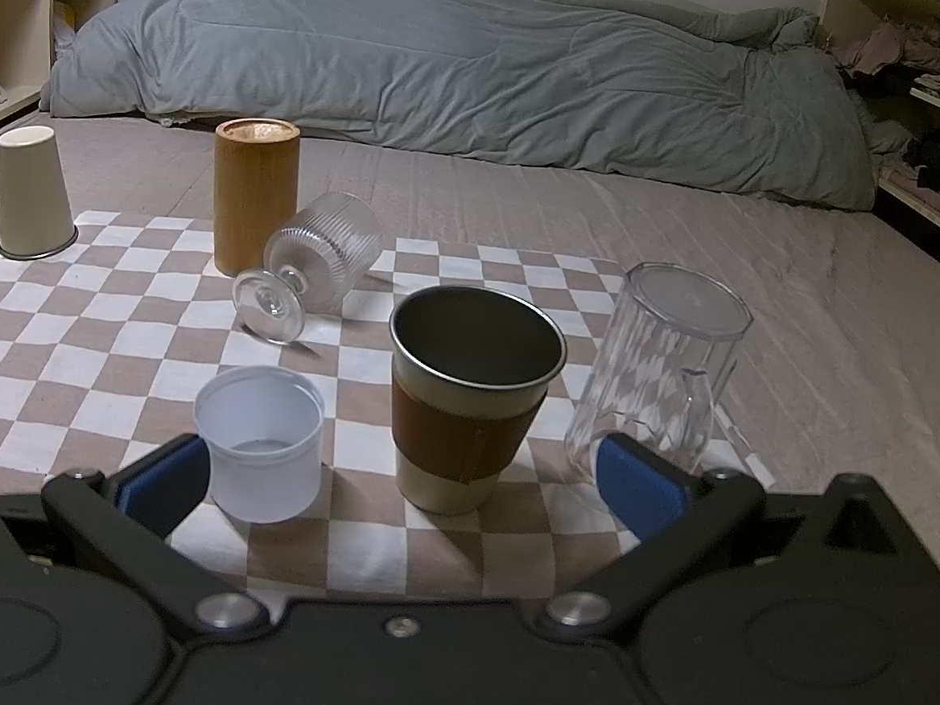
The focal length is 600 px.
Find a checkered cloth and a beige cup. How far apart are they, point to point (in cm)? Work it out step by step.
Checkered cloth: at (3, 372), depth: about 34.0 cm
Beige cup: at (477, 357), depth: about 31.4 cm
Difference across the image: about 31.4 cm
Depth difference = 34.0 - 31.4 = 2.6 cm
Total distance = sqrt(difference across the image^2 + depth difference^2) = sqrt(31.4^2 + 2.6^2) = 31.5 cm
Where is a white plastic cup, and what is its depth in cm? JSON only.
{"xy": [258, 419], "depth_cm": 31.2}
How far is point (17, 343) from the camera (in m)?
0.369
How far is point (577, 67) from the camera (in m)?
1.173
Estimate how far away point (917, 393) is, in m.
0.570
